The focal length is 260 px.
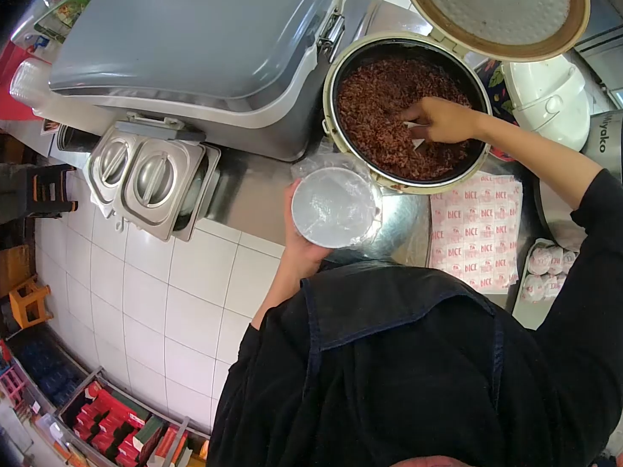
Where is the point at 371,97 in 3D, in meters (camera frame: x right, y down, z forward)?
(0.093, -0.232, 0.391)

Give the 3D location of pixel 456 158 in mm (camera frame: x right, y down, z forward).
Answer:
(217, -117, 344)

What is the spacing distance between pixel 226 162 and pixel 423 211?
0.437 m

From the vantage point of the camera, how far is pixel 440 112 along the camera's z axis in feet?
0.910

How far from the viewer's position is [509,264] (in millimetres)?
508

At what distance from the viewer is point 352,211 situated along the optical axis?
0.334 meters

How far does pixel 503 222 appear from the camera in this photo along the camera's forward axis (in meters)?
0.501

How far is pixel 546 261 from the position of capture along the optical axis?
1.513 feet

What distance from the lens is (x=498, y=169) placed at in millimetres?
513

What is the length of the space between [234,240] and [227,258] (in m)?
0.112

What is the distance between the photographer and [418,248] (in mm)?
518

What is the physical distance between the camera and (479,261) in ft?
1.693

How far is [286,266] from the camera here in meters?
0.368

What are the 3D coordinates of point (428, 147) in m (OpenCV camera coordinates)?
(0.183, -0.141, 0.372)

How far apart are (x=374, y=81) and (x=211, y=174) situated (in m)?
0.317
